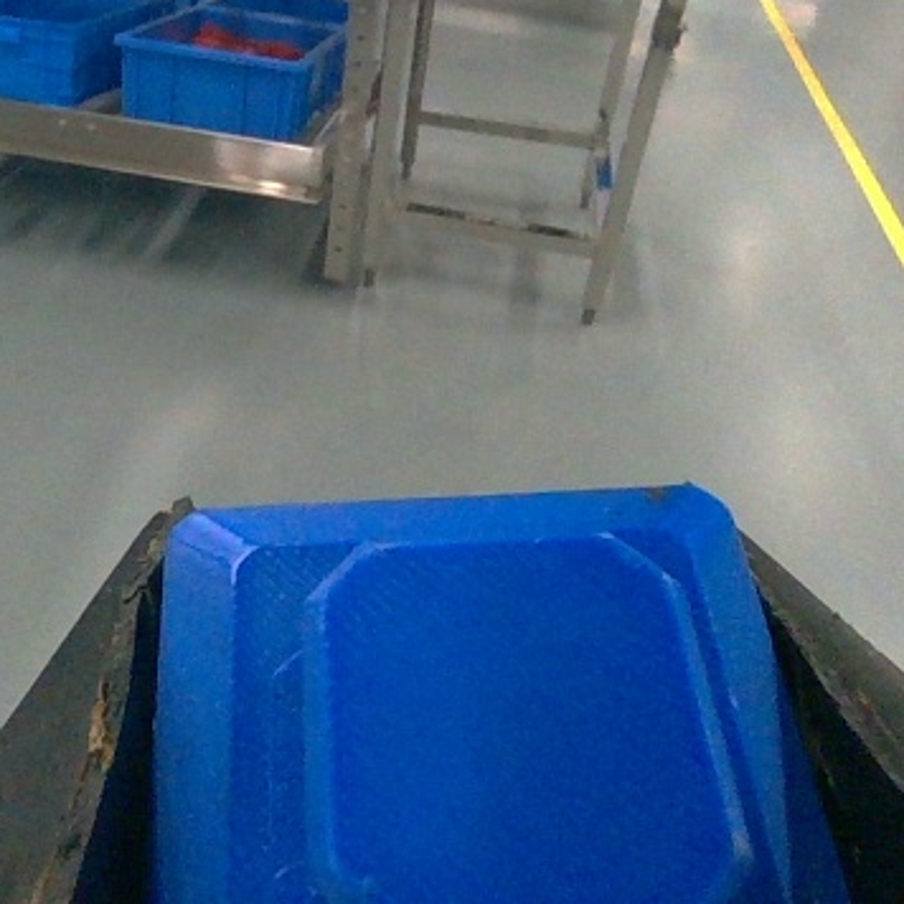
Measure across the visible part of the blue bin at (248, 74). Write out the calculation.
Real span ≈ 37.0 cm
Edges: (123, 53), (323, 88)
Span in pixels = √((323 − 123)² + (88 − 53)²) = 203 px
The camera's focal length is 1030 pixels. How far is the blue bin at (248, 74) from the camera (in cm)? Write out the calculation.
Depth = focal length × real span ÷ span in pixels = 1030 × 37.0 ÷ 203 = 187.7 cm
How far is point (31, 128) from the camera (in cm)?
194.6
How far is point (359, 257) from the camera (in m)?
2.222
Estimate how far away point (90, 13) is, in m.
2.281
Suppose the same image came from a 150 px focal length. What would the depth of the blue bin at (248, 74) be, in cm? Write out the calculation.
Depth = focal length × real span ÷ span in pixels = 150 × 37.0 ÷ 203 = 27.3 cm
